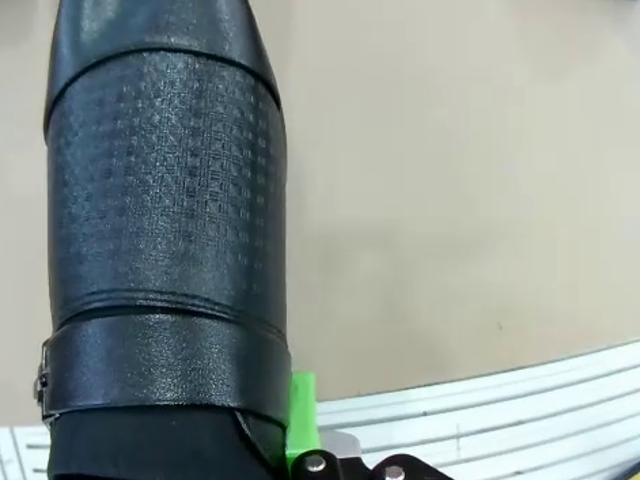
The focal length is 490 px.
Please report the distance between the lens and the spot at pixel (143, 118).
113 mm.
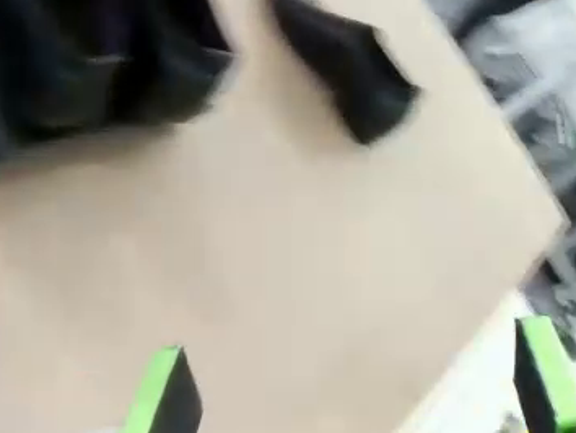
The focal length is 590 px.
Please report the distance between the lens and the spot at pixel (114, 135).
527 mm.
